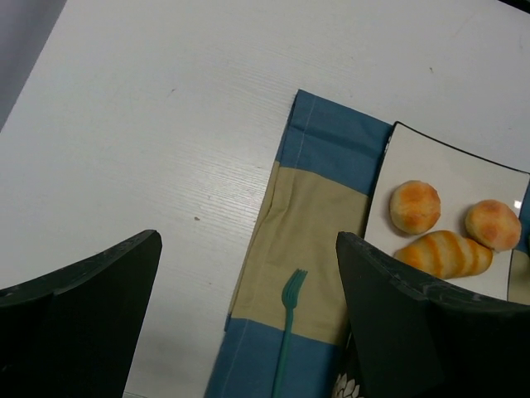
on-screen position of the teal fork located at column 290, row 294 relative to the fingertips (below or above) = below
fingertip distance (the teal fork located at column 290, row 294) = 26.8 centimeters
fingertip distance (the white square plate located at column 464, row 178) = 42.3 centimeters
